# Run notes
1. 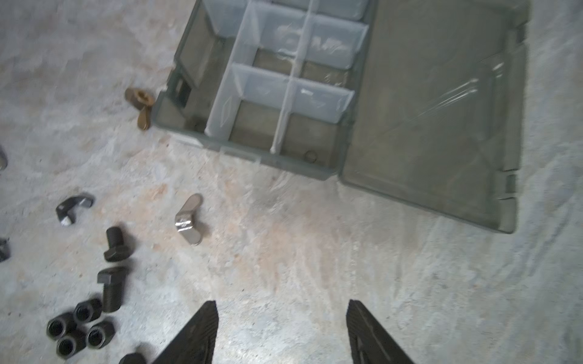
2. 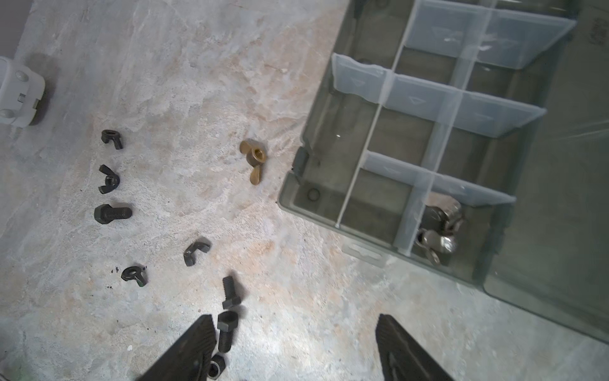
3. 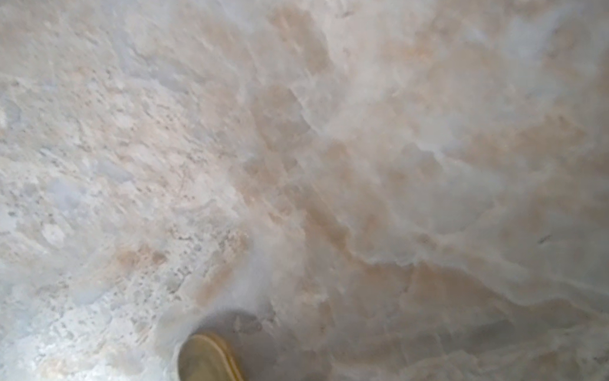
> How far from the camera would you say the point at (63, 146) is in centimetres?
9.5 cm.
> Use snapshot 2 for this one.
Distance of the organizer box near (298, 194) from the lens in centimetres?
26.8 cm.
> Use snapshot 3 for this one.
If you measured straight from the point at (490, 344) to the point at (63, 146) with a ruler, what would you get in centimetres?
11.4 cm.
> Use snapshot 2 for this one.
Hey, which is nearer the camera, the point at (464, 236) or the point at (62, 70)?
The point at (464, 236).
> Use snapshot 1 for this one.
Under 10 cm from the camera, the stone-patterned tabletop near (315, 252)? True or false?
False.
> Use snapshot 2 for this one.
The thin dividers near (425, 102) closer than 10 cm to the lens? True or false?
False.
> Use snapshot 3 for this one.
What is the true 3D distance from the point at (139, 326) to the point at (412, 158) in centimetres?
7.8 cm.
